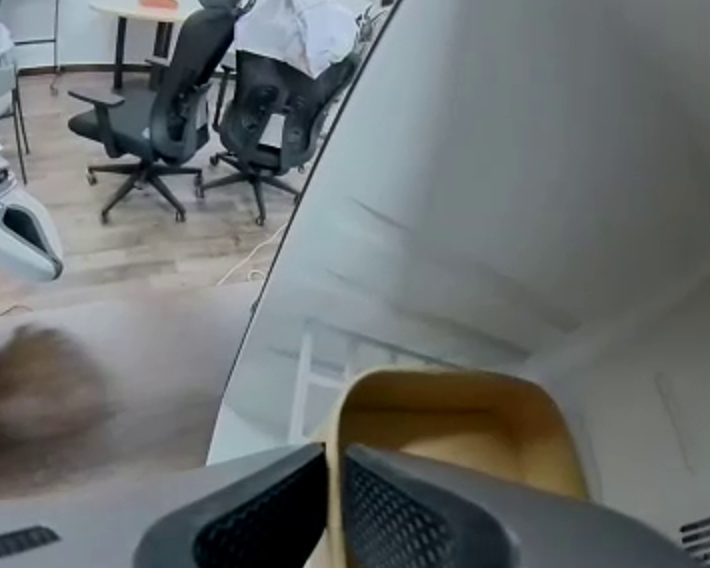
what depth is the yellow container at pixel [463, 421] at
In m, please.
0.152
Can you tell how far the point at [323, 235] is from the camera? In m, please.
0.136
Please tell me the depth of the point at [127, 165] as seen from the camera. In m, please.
1.348
